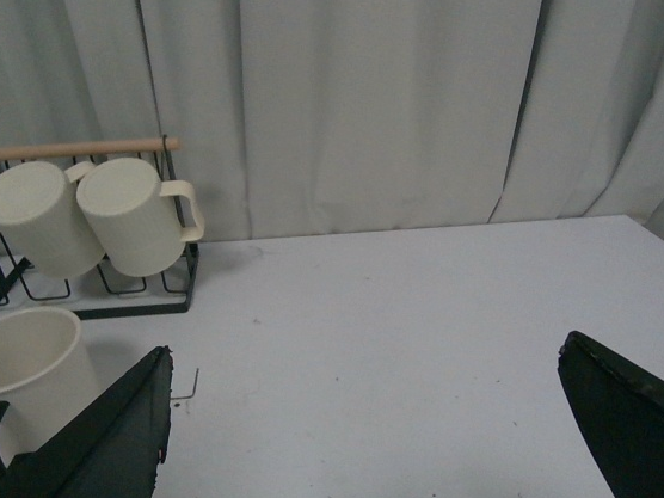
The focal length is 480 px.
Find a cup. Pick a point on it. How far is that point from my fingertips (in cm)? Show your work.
Where the fingertips would meet: at (344, 349), depth: about 10.0 cm
Cup: at (124, 201), depth: about 42.7 cm
Forward = object depth - fingertip depth = 42.7 - 10.0 = 32.7 cm
Right of the fingertips: about -17.2 cm
Down from the fingertips: about -5.9 cm
Total distance = sqrt(forward^2 + right^2 + down^2) = sqrt(32.7^2 + (-17.2)^2 + (-5.9)^2) = 37.4 cm
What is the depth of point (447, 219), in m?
0.672
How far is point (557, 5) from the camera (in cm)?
49.1
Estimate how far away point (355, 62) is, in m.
0.515
